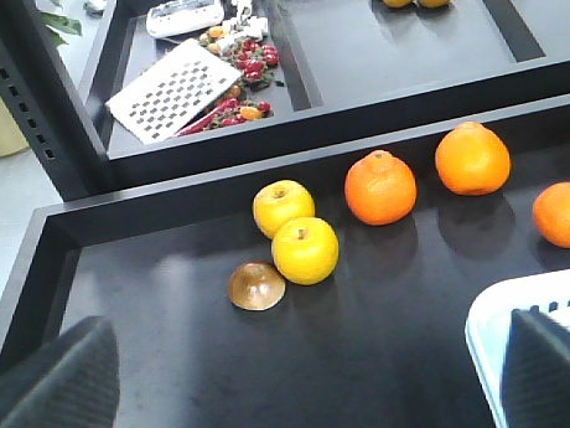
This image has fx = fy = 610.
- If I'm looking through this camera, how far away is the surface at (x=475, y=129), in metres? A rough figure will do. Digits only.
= 0.77
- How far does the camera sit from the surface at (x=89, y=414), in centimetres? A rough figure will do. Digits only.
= 11
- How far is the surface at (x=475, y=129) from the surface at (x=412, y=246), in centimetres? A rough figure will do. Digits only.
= 17
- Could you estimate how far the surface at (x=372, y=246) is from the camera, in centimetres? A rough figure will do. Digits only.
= 78
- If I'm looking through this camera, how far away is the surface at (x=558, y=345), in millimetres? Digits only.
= 101
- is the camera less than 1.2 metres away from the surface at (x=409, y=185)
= yes
